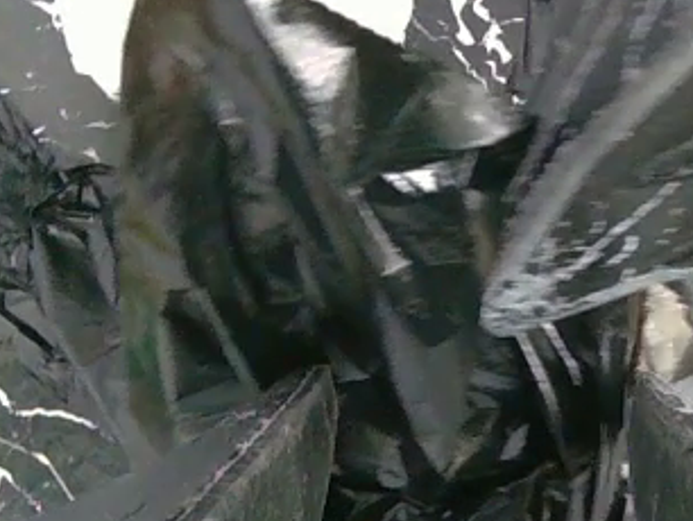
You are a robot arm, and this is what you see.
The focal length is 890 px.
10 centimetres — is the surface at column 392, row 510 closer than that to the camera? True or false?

False

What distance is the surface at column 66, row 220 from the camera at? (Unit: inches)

Roughly 15.6 inches

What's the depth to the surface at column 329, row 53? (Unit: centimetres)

Roughly 11.3 centimetres

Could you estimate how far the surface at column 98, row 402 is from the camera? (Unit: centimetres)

Roughly 38.4 centimetres

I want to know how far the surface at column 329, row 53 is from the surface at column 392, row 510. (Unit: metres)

Roughly 0.091 metres

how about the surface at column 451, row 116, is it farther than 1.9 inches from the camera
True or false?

True

